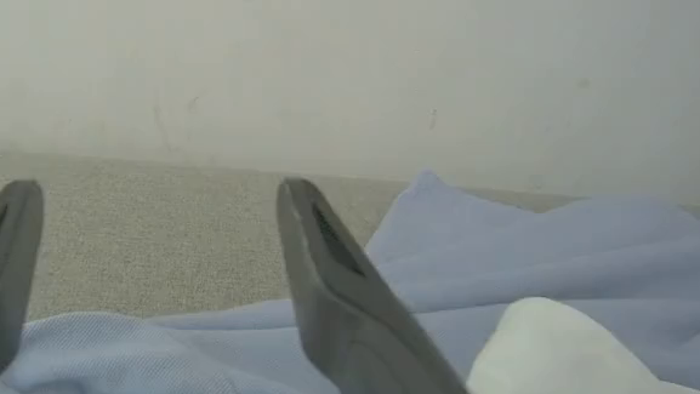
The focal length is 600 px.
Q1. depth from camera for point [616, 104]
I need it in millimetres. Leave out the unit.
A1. 624

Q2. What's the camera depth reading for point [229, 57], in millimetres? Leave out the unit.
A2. 536

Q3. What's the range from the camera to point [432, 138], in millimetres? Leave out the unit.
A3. 618

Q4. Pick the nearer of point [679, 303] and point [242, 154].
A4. point [679, 303]

